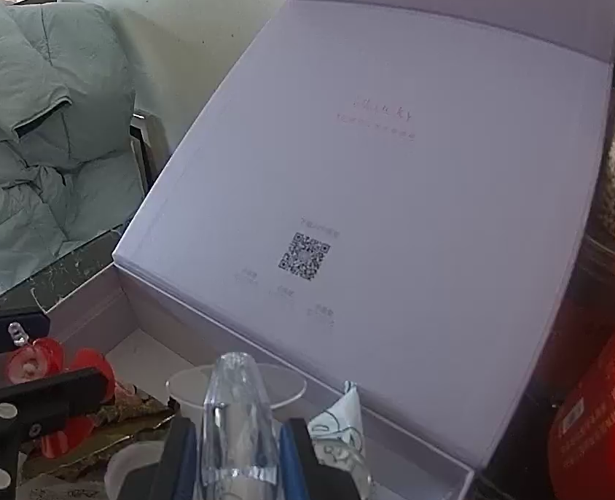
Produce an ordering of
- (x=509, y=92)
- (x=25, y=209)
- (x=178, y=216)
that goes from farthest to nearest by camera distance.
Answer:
1. (x=25, y=209)
2. (x=178, y=216)
3. (x=509, y=92)

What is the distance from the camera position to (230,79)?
276 mm

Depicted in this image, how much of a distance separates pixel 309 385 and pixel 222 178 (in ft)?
0.398

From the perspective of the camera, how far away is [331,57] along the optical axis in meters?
0.256

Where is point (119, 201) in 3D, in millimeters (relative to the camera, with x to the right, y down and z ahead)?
(-354, -100, 799)

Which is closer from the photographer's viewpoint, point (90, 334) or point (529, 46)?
point (529, 46)

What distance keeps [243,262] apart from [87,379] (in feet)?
0.322

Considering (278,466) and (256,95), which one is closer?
(278,466)

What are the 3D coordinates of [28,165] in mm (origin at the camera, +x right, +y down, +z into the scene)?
(-487, -170, 681)

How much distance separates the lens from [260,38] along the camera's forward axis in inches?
11.21

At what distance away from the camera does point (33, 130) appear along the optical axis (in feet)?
2.100

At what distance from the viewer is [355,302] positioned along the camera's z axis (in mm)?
192

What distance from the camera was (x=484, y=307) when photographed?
0.570ft

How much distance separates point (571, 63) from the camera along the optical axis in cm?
20.6

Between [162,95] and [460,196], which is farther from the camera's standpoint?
[162,95]

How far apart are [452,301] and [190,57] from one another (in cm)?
62.9

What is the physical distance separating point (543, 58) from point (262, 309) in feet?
0.684

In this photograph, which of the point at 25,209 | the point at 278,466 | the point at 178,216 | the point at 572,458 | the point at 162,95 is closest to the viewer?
the point at 278,466

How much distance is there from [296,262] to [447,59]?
0.145 m

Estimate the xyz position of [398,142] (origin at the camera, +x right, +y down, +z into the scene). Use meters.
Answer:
(0.046, -0.054, 0.216)

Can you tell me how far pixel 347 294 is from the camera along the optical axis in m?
0.194

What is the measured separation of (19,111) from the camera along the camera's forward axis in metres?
0.595

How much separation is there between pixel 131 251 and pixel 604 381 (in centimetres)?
25.8
